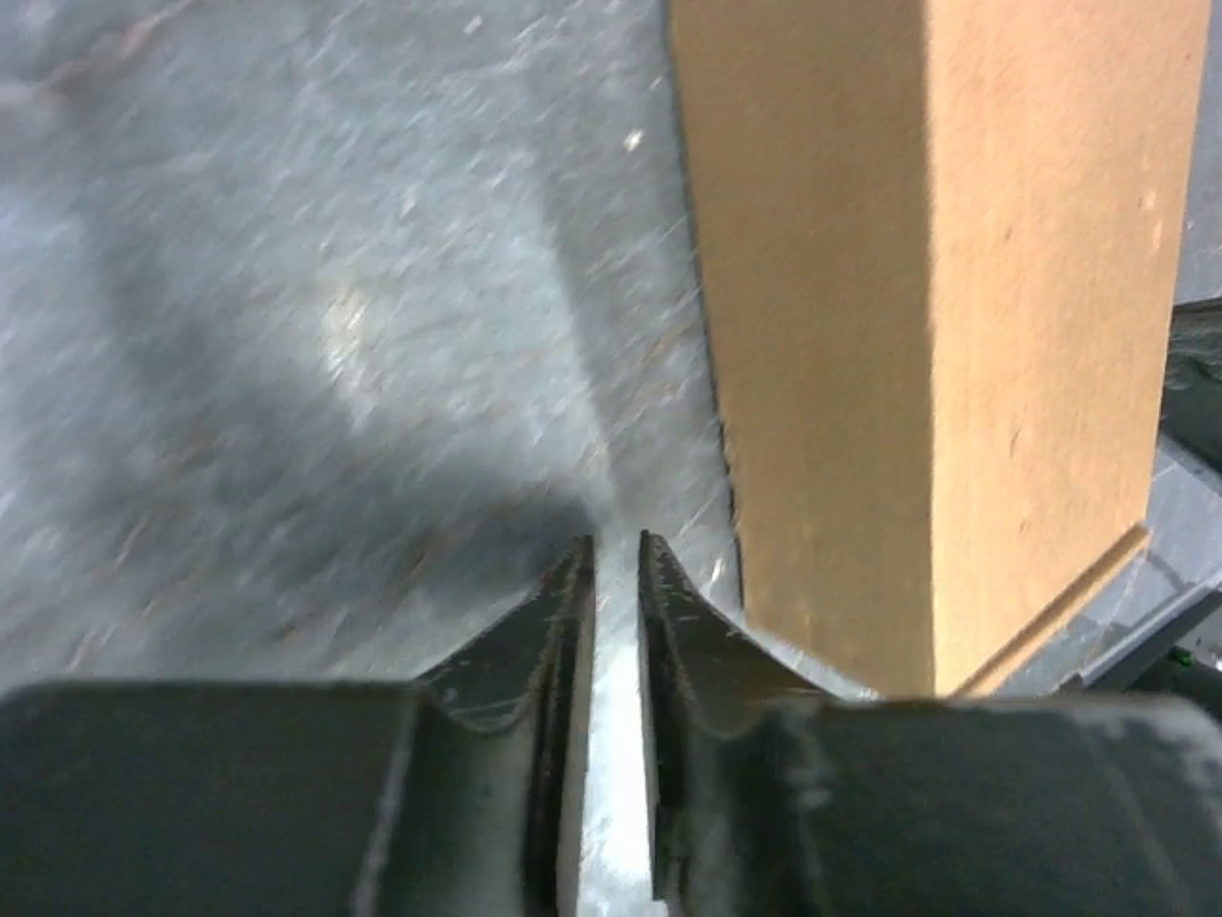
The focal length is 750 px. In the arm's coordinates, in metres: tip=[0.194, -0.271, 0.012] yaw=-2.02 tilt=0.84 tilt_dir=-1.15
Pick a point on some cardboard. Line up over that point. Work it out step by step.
Cardboard: at (940, 186)
Where the gripper would land: (592, 548)
Gap right in the image ≈ 0.024 m
Gap up in the image ≈ 0.067 m
Image right, in the arm's axes = (cos(yaw), sin(yaw)) = (cos(-2.02), sin(-2.02)) = (-0.434, -0.901)
Image up, in the arm's axes = (-sin(yaw), cos(yaw)) = (0.901, -0.434)
Move = gap right × image right + gap up × image up = 0.024 × (-0.434, -0.901) + 0.067 × (0.901, -0.434) = (0.050, -0.051) m
New position = tip + move = (0.194, -0.271) + (0.050, -0.051) = (0.244, -0.322) m
Distance to move = √(0.050² + (-0.051)²) = 0.071 m
Lined up already (within 0.02 m)? 0.071 ≥ 0.02, so no
